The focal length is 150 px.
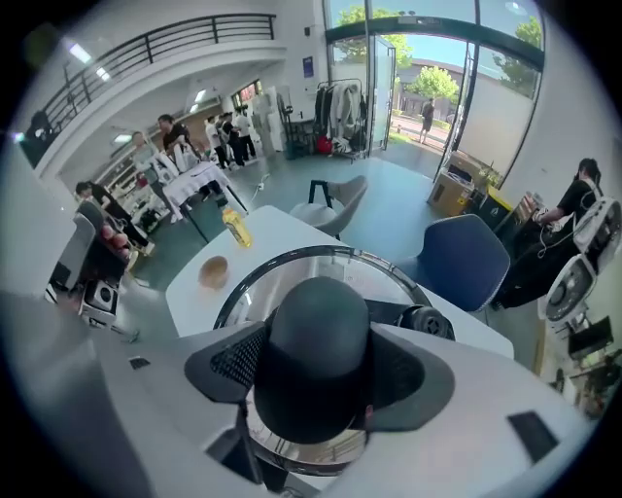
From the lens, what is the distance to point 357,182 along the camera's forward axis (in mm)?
843

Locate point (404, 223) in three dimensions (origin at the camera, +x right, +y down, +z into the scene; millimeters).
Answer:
(1174, -389, 1735)

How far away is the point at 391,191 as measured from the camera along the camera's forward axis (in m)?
2.165

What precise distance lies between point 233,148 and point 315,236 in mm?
4727

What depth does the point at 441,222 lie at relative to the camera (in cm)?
61.9

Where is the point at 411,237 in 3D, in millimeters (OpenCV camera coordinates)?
(1172, -184, 1598)

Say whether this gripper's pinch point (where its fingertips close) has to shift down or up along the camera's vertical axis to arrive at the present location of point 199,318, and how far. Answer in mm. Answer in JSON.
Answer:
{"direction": "down", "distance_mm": 173}

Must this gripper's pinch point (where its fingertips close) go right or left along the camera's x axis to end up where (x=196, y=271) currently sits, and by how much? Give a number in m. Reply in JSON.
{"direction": "left", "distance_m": 0.495}

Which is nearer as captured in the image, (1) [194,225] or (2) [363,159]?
(1) [194,225]

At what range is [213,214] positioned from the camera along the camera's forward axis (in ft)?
7.670

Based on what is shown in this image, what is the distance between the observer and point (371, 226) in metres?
1.758

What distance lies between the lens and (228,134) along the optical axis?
3118mm

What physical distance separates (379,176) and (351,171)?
0.556 meters

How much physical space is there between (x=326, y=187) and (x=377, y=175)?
1.992m

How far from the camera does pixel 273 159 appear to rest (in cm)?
361.0

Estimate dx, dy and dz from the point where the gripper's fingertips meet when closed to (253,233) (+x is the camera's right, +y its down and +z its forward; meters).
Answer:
(-0.265, -0.137, 0.512)

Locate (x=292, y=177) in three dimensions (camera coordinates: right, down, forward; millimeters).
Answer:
(-457, -1507, 2734)

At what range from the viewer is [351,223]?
1816 millimetres

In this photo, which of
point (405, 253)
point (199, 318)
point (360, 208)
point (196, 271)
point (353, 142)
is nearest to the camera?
point (199, 318)

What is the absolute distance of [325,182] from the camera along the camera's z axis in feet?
3.591

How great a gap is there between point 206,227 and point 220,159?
286.9cm

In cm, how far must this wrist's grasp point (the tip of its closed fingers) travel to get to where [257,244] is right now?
53.1

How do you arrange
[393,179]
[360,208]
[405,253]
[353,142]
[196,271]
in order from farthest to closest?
1. [353,142]
2. [393,179]
3. [360,208]
4. [405,253]
5. [196,271]

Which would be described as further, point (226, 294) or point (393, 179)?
point (393, 179)

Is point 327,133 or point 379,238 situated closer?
point 379,238

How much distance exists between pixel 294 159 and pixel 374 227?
294.0cm

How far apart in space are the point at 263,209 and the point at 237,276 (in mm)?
383
